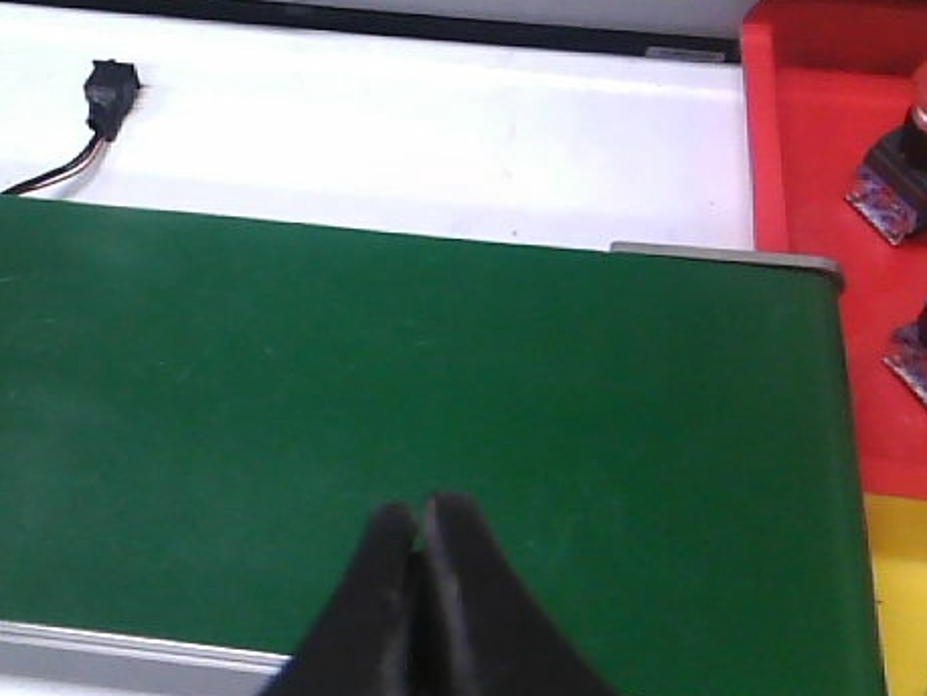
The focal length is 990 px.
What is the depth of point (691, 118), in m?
0.473
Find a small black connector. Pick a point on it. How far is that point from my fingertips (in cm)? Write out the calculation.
Where the fingertips would meet: at (438, 580), depth ≈ 11.7 cm
Small black connector: at (110, 88), depth ≈ 46.9 cm
Forward = object depth − fingertip depth = 46.9 − 11.7 = 35.2 cm
Right of the fingertips ≈ -14.5 cm
Down from the fingertips ≈ -13.4 cm
Straight-line distance = √(forward² + right² + down²) = √(35.2² + (-14.5)² + (-13.4)²) = 40.4 cm
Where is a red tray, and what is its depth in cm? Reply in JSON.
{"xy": [830, 57], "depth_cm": 47.8}
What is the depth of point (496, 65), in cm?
49.4
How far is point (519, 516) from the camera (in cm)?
29.5
